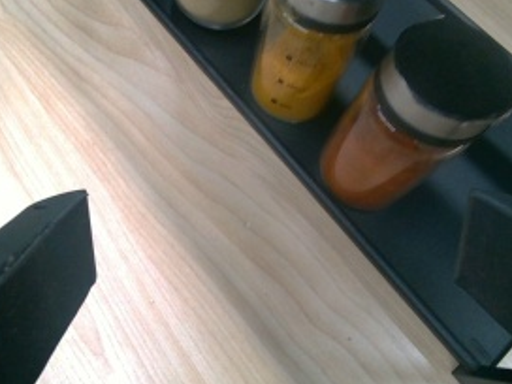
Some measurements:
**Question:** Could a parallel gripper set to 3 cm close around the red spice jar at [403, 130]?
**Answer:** Nope.

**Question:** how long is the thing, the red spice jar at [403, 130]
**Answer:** About 12.5 cm.

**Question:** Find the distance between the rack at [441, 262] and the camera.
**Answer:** About 27.4 cm.

